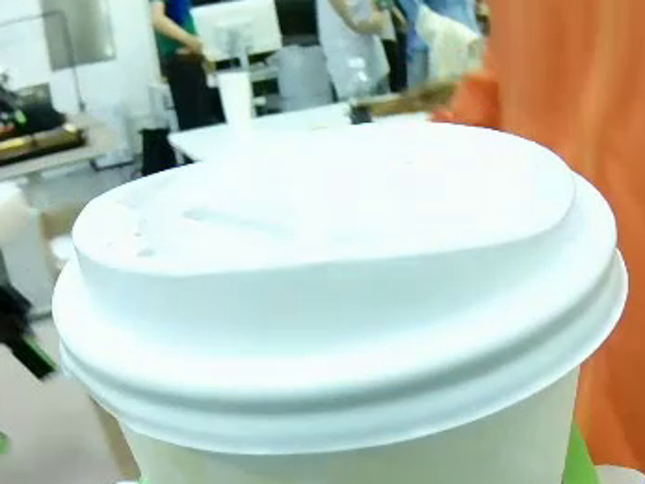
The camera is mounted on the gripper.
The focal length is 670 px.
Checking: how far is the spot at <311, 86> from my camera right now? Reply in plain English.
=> Close to 16.8 ft.
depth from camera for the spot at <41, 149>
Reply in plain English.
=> The camera is 6.4 ft from the spot at <41, 149>.
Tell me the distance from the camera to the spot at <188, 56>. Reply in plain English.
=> 14.4 ft from the camera.
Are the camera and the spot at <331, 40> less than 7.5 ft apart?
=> no
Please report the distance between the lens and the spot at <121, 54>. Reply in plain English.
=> 20.0 ft from the camera.
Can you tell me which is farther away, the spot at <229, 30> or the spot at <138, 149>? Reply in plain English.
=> It's the spot at <138, 149>.
